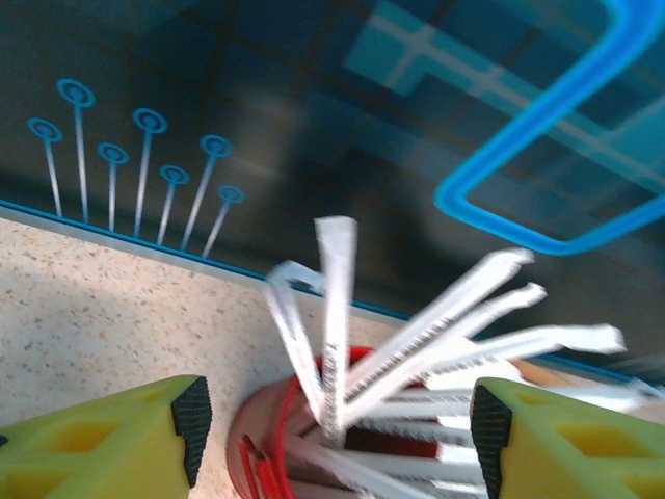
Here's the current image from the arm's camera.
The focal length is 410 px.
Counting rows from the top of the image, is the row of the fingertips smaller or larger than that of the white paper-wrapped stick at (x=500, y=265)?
The row number is larger for the fingertips.
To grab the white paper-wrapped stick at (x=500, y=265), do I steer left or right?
Looks like right.
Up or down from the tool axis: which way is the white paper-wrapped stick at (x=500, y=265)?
Shift down.
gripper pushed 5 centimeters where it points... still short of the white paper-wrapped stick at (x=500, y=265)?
Yes
